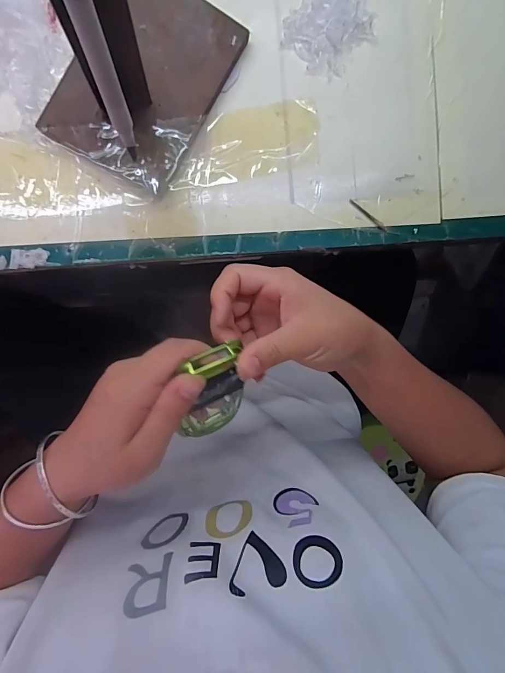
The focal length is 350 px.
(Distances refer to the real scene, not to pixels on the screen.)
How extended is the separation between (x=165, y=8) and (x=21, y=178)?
17.0 centimetres

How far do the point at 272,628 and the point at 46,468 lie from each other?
0.16m

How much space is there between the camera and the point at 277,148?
293mm

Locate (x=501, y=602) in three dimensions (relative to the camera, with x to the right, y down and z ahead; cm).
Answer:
(14.3, 15.3, 20.2)

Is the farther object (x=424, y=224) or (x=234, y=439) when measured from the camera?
(x=234, y=439)

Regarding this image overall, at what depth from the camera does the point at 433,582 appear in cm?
21.9

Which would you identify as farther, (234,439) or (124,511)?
(234,439)

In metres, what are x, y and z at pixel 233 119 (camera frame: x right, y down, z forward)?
(-0.016, -0.177, 0.287)

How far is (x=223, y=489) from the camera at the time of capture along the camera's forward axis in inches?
12.40

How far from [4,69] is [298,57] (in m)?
0.23

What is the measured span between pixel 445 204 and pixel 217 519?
13.04 inches

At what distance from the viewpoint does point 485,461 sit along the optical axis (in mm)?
291

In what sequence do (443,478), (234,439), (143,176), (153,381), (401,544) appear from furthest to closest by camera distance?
(234,439) > (443,478) > (143,176) > (401,544) > (153,381)

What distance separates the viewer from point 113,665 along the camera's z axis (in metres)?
0.19

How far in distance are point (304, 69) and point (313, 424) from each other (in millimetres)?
354

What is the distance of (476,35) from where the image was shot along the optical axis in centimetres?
31.0

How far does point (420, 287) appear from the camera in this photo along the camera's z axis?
111.3 cm

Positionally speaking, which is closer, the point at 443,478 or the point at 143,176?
the point at 143,176

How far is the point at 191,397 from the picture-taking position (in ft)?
0.66

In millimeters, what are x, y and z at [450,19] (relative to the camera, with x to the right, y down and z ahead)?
(172, -276, 305)

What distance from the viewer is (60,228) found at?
0.901 ft

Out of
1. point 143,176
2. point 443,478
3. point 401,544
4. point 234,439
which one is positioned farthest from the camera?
point 234,439

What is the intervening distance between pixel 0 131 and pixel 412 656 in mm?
430
